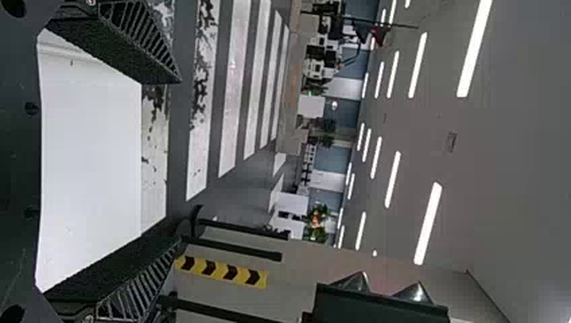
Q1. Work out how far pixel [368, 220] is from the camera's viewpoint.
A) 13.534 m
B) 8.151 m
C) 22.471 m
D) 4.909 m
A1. B)

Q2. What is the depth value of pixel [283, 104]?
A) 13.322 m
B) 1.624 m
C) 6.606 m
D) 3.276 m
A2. C)

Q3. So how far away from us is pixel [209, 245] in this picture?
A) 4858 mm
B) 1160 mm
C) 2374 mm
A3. C)

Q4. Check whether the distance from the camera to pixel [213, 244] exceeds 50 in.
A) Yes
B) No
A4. A)

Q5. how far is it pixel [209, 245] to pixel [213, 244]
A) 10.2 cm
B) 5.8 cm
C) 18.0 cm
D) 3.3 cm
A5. D)

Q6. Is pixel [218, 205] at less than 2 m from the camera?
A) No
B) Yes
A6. A)

